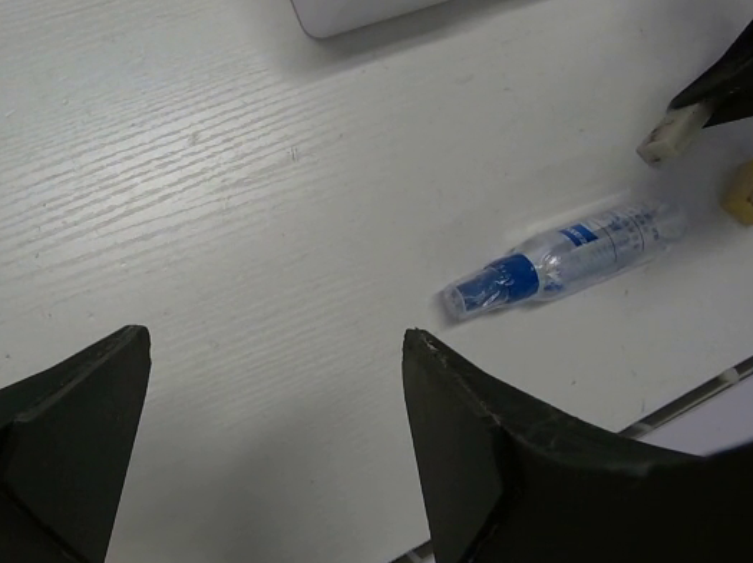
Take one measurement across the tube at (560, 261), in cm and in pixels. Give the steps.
True span ≈ 3.3 cm
Endpoints: (548, 231), (573, 292)
Apparent span = sqrt((573 - 548)^2 + (292 - 231)^2) = 66 px
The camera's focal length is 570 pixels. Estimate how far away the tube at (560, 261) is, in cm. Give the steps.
Distance from the camera = focal length * true span / apparent span = 570 * 3.3 / 66 = 28.5 cm
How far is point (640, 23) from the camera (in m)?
0.323
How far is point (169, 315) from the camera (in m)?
0.259
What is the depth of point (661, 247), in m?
0.284
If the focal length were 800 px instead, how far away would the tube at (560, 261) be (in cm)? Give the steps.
Distance from the camera = focal length * true span / apparent span = 800 * 3.3 / 66 = 40.0 cm
